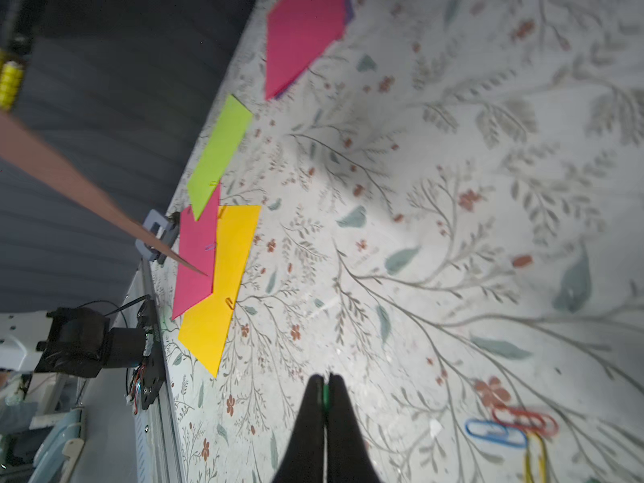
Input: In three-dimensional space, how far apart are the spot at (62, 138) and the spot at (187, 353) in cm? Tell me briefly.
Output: Approximately 51.2 cm.
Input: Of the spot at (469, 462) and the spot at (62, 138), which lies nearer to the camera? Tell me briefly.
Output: Looks like the spot at (469, 462).
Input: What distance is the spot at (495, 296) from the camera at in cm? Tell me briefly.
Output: Maybe 15.2 cm.
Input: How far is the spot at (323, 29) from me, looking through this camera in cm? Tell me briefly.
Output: The spot at (323, 29) sits about 35.5 cm away.
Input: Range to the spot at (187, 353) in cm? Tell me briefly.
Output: 40.7 cm.
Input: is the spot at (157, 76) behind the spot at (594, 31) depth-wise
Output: yes
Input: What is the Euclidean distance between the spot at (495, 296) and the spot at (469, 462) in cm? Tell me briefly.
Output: Straight line: 8.3 cm.
